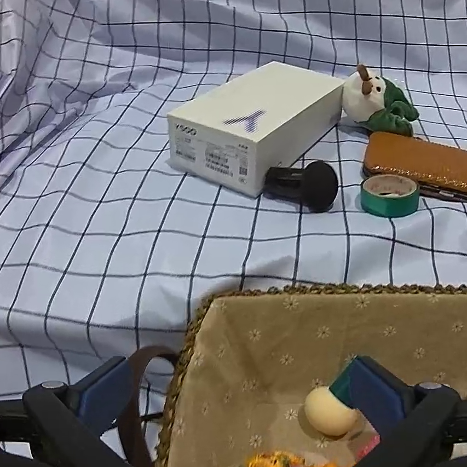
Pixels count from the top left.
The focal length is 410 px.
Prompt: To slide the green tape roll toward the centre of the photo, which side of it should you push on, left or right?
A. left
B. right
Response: B. right

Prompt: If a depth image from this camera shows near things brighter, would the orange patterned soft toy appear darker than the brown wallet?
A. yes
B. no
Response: B. no

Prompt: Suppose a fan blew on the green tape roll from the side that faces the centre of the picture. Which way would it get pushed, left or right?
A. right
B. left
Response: A. right

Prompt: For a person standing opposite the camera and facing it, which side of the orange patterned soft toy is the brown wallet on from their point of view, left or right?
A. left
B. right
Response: A. left

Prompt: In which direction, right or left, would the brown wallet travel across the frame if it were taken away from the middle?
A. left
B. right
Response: B. right

